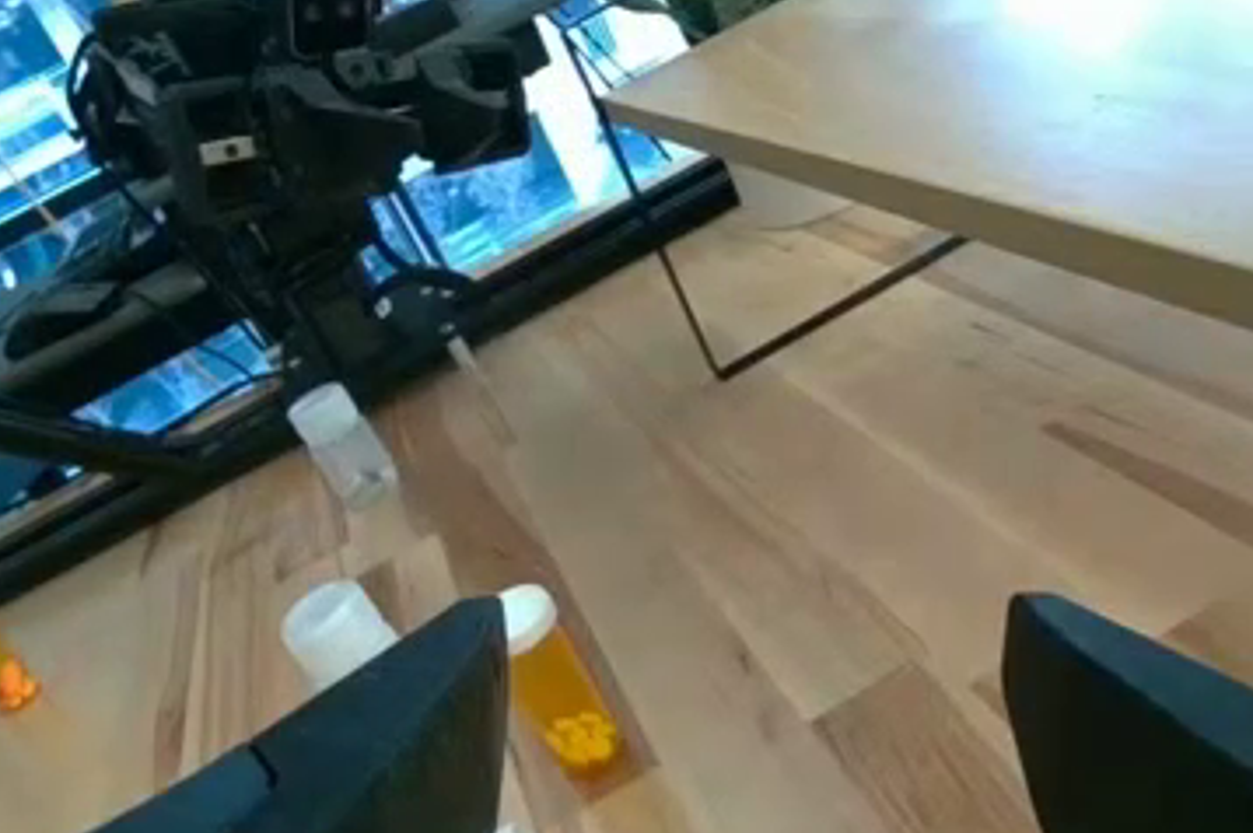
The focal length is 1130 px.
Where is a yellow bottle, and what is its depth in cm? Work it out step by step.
Position in the image: (554, 691)
Edges: (505, 595), (597, 769)
Apparent size = sqrt((597 - 505)**2 + (769 - 595)**2) = 197 px
True size ~ 6.4 cm
Depth = focal length * true size / apparent size = 1130 * 6.4 / 197 = 36.7 cm
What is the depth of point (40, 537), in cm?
73.5
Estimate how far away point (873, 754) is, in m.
0.319
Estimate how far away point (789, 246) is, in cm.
66.8
